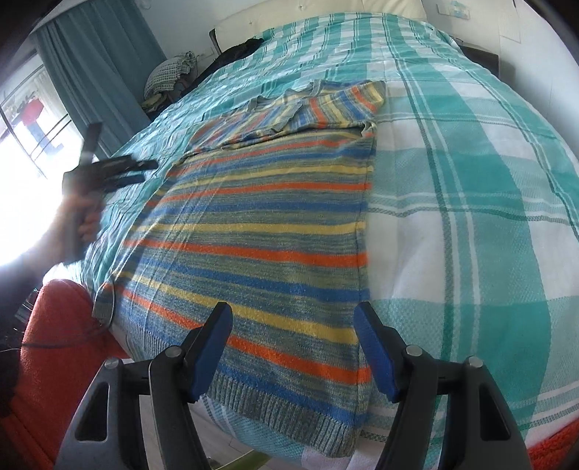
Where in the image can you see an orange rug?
(58,313)

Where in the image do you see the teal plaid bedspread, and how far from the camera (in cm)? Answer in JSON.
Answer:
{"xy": [472, 200], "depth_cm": 15.4}

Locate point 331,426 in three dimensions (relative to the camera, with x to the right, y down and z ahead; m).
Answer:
(0.026, 0.118, 0.101)

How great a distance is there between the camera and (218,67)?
1.35 meters

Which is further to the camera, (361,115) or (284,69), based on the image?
(284,69)

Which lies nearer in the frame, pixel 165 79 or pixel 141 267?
pixel 141 267

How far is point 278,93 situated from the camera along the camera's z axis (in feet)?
1.48

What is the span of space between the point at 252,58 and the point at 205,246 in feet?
4.96

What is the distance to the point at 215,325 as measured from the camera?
9.1 cm

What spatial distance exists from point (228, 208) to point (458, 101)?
38.3 cm

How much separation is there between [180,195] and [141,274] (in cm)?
13.3

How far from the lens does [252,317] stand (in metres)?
0.16

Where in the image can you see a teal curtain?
(97, 60)

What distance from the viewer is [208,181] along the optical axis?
305 millimetres

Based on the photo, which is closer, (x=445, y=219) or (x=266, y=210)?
(x=445, y=219)

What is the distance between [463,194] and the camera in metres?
0.16

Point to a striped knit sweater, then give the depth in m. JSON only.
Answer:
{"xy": [259, 222], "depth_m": 0.215}

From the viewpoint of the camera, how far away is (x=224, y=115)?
0.48 meters

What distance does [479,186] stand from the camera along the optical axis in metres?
0.16

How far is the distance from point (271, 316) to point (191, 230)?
14.9 cm

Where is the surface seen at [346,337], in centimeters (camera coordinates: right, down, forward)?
(3.7, 6.5, 13.2)
